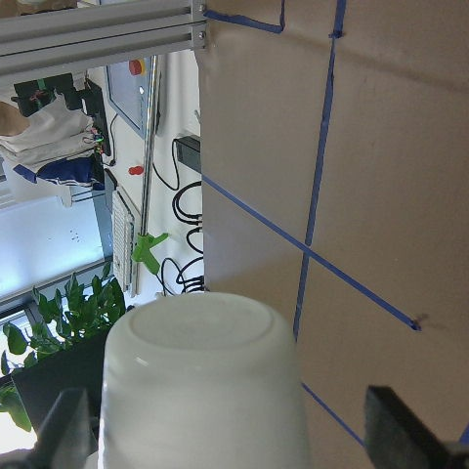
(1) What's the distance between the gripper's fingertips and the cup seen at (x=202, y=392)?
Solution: Looks like 2.0 in.
